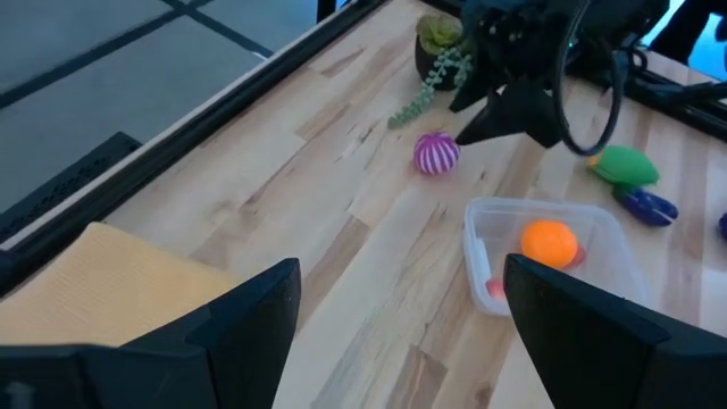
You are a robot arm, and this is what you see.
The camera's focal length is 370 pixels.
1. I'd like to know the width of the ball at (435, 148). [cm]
About 5 cm.
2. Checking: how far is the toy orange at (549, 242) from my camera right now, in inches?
The camera is 15 in from the toy orange at (549, 242).
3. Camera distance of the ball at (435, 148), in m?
It's 0.43 m away.
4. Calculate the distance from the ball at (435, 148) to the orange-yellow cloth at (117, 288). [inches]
Best guess: 13 in.
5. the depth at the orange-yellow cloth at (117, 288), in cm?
It's roughly 30 cm from the lens.
